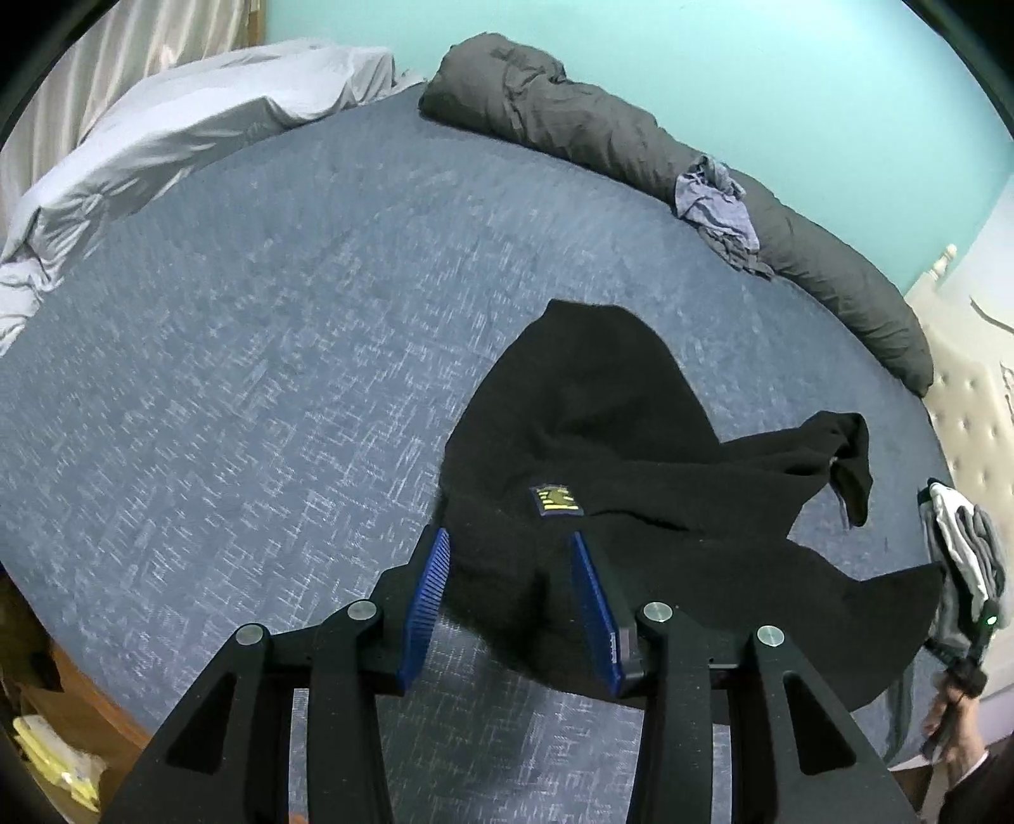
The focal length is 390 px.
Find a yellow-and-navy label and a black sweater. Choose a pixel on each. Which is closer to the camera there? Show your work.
Yellow-and-navy label: pixel (552, 499), depth ≈ 25.5 cm
Black sweater: pixel (607, 457), depth ≈ 29.5 cm
Comparison: 25.5 < 29.5
Closer: yellow-and-navy label
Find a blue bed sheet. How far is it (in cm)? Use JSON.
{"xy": [285, 355], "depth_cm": 26.4}
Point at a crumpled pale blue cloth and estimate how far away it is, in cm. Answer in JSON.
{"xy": [715, 202], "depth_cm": 67.5}
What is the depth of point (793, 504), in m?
0.30
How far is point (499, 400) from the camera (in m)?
0.29
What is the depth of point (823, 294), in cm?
75.5
